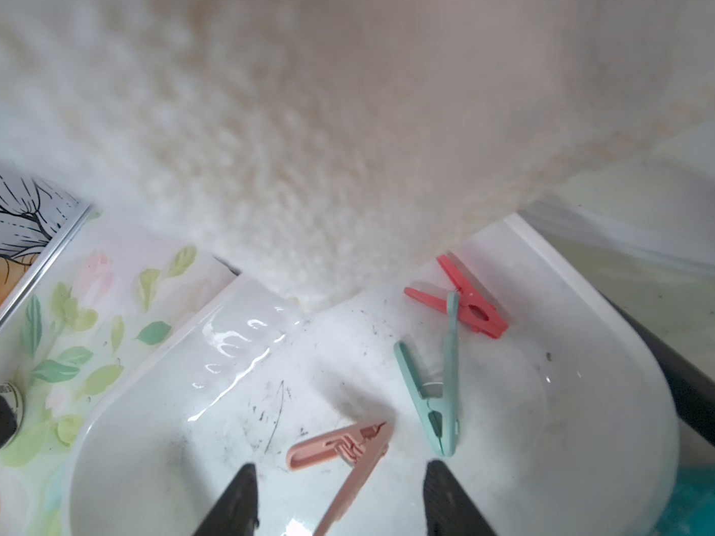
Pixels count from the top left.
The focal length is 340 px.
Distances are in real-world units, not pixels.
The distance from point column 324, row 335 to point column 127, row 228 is 0.187 meters.
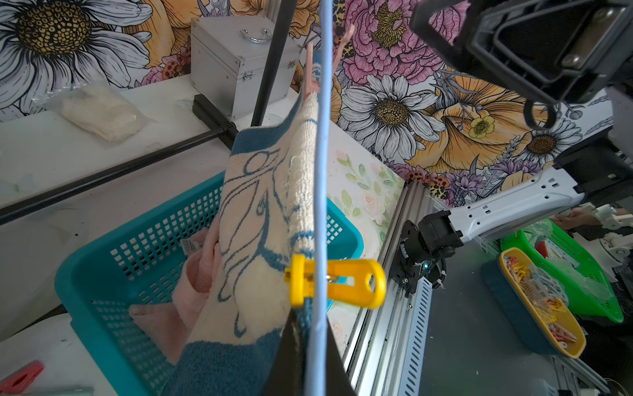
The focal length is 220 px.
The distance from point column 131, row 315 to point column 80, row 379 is 0.071 meters.
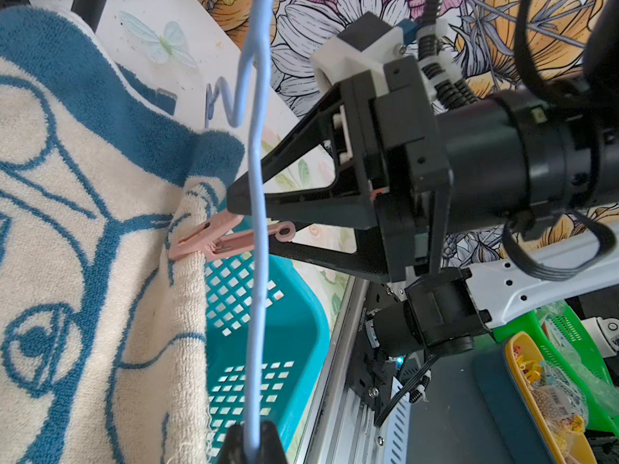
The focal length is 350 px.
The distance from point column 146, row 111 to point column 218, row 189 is 0.076 meters.
